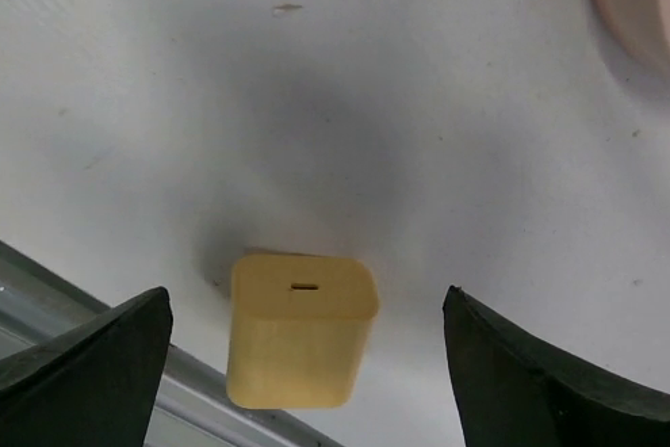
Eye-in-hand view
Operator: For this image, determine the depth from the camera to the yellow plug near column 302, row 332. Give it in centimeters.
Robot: 14.9 centimeters
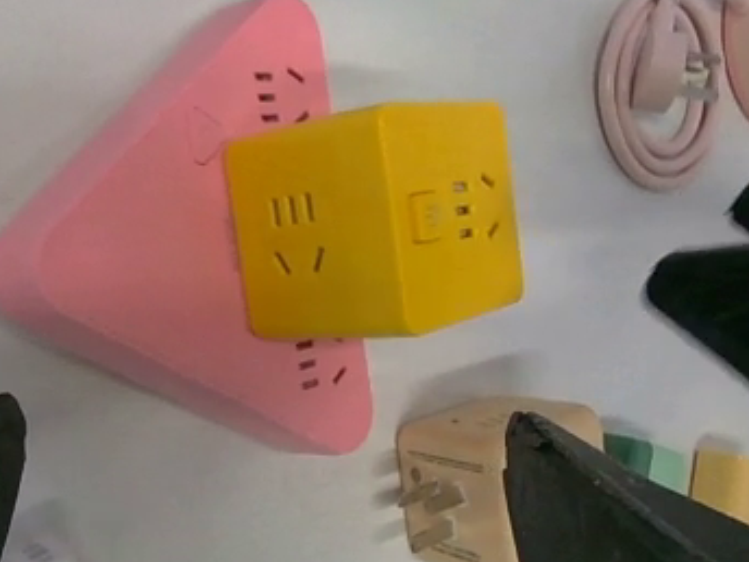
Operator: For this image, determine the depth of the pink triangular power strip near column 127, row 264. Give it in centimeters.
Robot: 22.3 centimeters
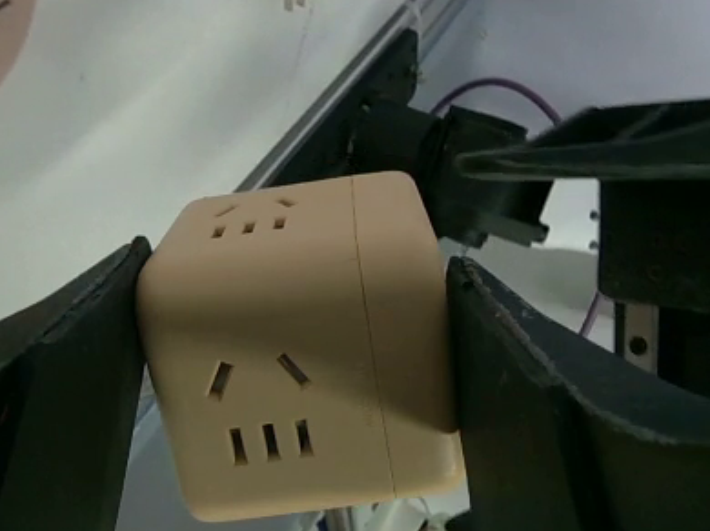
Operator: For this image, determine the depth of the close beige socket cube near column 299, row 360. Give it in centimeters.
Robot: 12.9 centimeters
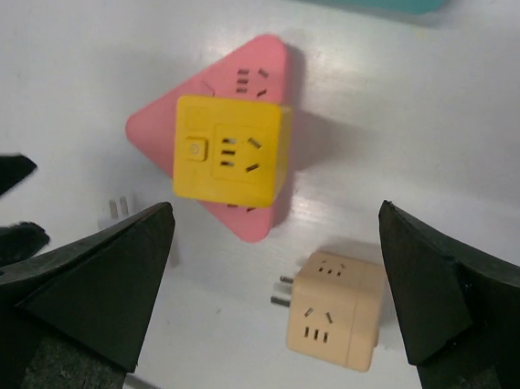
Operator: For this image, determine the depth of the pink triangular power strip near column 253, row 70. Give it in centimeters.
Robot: 24.9 centimeters
